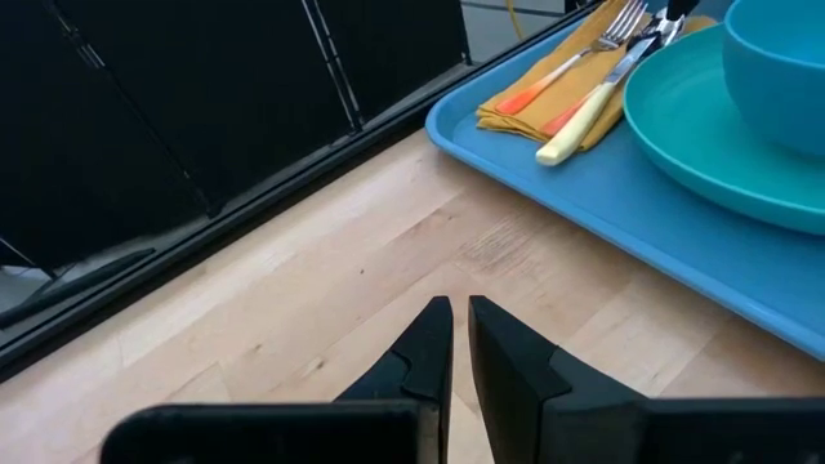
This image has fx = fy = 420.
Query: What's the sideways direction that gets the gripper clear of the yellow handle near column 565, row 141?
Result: left
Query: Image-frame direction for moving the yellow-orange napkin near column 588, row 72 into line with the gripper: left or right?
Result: left
